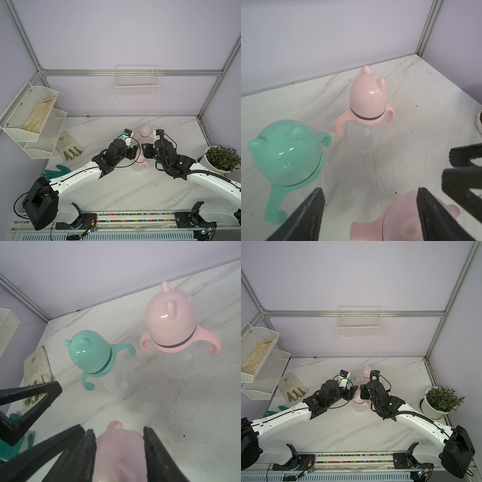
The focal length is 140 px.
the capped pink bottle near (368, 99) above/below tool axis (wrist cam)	up 1.9 centimeters
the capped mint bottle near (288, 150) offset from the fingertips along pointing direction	4.7 centimeters
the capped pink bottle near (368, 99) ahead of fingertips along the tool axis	13.4 centimeters
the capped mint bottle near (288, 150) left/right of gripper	left
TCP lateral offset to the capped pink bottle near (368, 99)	left 0.8 centimeters
